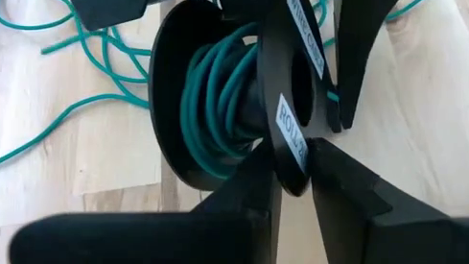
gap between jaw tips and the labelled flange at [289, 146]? Distance is 0.020 meters.
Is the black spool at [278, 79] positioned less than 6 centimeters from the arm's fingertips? Yep
